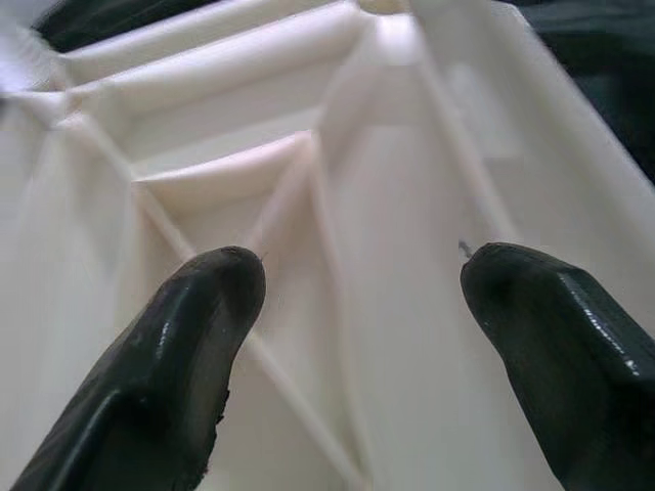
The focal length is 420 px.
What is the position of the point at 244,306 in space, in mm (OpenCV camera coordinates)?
(-19, 13, 91)

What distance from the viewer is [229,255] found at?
88 millimetres

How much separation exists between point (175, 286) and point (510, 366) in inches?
2.59

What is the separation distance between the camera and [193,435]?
63 millimetres

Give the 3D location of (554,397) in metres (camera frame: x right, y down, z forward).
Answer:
(0.037, 0.025, 0.068)

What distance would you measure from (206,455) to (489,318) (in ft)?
0.207

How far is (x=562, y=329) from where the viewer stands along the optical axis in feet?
0.214

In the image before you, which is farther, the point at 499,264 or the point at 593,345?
the point at 499,264

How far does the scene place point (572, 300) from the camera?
65 mm

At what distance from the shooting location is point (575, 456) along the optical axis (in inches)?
2.52

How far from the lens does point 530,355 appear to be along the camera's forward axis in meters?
0.075

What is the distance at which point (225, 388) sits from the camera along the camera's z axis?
0.082 m

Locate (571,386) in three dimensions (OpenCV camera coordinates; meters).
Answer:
(0.037, 0.022, 0.064)

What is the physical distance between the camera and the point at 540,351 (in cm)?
7.1

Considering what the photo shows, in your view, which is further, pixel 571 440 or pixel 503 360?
pixel 503 360

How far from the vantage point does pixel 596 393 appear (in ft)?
0.194

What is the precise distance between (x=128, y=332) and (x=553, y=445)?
0.235 feet

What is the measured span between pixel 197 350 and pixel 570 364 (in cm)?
5.7

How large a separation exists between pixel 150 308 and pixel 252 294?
29 mm

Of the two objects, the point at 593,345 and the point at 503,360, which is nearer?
the point at 593,345
